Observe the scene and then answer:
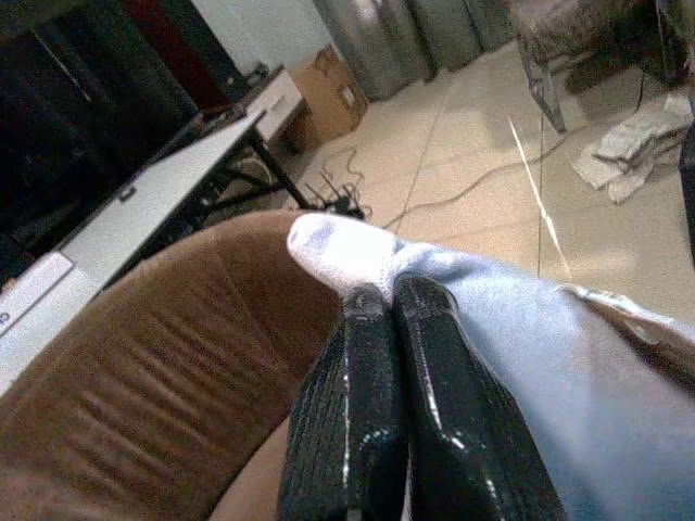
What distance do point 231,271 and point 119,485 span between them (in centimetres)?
37.2

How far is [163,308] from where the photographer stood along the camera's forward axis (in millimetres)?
767

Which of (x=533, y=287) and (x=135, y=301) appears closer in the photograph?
(x=533, y=287)

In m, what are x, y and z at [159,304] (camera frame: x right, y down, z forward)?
(-0.330, 0.080, 0.768)

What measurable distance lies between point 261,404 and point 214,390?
0.294 ft

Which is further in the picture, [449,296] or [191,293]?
[191,293]

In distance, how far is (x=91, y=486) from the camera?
0.669 metres

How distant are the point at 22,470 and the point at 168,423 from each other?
19.9 centimetres

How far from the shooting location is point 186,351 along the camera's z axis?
76.1cm

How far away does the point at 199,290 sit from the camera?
0.775 metres

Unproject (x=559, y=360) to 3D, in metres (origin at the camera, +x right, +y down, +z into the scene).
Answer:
(0.047, 0.023, 0.099)

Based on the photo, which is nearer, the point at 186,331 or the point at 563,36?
the point at 186,331

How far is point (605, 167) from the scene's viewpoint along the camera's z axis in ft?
4.474

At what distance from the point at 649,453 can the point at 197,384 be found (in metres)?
0.764

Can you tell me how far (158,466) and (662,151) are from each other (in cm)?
147.0

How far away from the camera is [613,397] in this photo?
9.5 cm

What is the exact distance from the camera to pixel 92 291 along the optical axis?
35.57 inches

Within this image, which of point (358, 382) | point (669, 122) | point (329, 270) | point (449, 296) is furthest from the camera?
point (669, 122)

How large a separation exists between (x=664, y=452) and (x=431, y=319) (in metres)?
0.058

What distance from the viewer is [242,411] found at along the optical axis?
791 millimetres

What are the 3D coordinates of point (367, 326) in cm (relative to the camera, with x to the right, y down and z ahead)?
(0.3, 1.2, 7.6)

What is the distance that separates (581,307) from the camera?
0.337 ft

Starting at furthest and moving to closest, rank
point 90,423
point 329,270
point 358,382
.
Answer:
point 90,423
point 329,270
point 358,382
